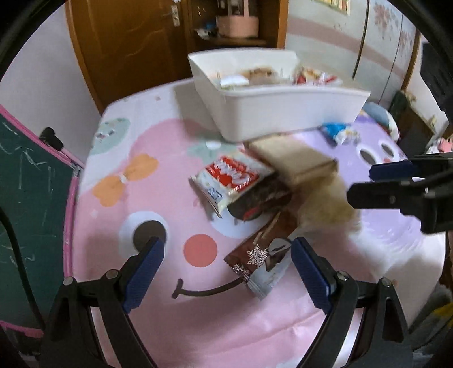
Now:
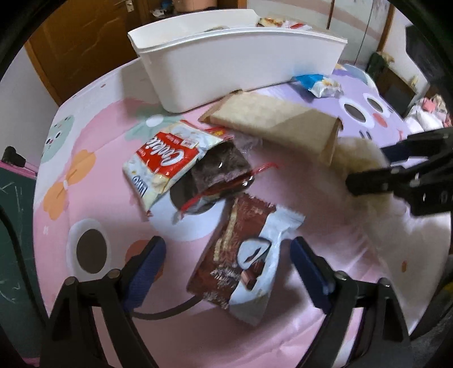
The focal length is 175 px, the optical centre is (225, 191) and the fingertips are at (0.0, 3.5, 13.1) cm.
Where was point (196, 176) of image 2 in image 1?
[253, 192]
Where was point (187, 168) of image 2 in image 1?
[250, 187]
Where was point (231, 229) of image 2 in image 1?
[271, 227]
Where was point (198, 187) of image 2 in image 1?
[253, 200]
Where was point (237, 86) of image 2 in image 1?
[280, 129]
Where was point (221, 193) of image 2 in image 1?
[271, 205]
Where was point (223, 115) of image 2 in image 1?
[266, 151]
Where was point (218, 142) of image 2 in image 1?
[271, 172]
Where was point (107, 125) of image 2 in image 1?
[167, 138]
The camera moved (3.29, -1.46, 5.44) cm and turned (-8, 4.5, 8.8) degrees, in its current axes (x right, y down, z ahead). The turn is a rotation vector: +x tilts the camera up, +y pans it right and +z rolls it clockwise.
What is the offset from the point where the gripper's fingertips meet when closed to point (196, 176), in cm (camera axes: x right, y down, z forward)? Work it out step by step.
In image 1: (253, 192)
Lens distortion: small
Without the rotation = (253, 192) rotated by (8, -4.5, -8.8) degrees = (237, 164)
Parallax in x = 237 - 196 = 41 px
Pixels from centre = 237 - 225 = 12 px
Depth = (focal length × move right - pixels from centre × move ahead) / parallax = (175 × 3.29 - 12 × 5.44) / 41 = (575.75 - 65.28) / 41 = 510.47 / 41 = 12.5 cm
Right of the camera = (x - centre x) × depth / focal length = (196 - 225) × 12.5 / 175 = -2.1 cm
Down from the camera = (y - centre y) × depth / focal length = (176 - 191) × 12.5 / 175 = -1.1 cm
Offset = (right, down, depth) - fingertips = (-2.1, -1.1, 12.5) - (0.0, 3.5, 13.1) = (-2.1, -4.6, -0.6) cm
Is that point where the fingertips would close? no
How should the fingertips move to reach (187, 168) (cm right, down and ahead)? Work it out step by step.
In image 1: (250, 187)
Lens distortion: small
Without the rotation = (250, 187) rotated by (8, -4.5, -8.8) degrees = (234, 160)
Parallax in x = 234 - 187 = 47 px
Pixels from centre = 234 - 225 = 9 px
Depth = (focal length × move right - pixels from centre × move ahead) / parallax = (175 × 3.29 - 9 × 5.44) / 47 = (575.75 - 48.96) / 47 = 526.79 / 47 = 11.2 cm
Right of the camera = (x - centre x) × depth / focal length = (187 - 225) × 11.2 / 175 = -2.4 cm
Down from the camera = (y - centre y) × depth / focal length = (168 - 191) × 11.2 / 175 = -1.5 cm
Offset = (right, down, depth) - fingertips = (-2.4, -1.5, 11.2) - (0.0, 3.5, 13.1) = (-2.4, -5.0, -1.9) cm
Is that point where the fingertips would close? no
